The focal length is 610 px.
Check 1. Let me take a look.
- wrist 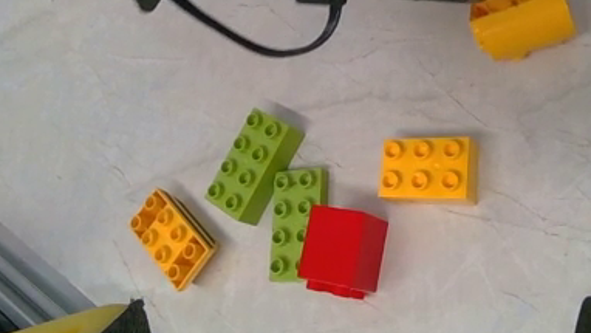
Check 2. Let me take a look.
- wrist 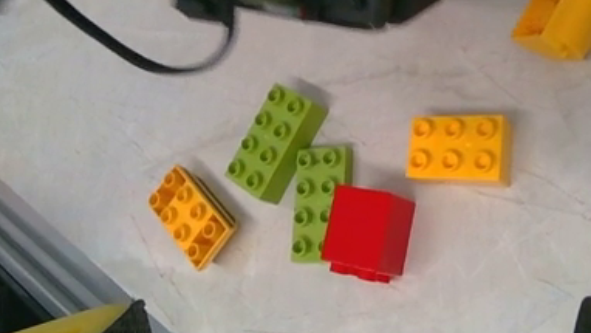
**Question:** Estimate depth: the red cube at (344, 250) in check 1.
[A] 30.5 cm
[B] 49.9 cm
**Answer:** A

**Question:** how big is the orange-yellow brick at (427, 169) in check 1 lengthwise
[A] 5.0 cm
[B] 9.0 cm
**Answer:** A

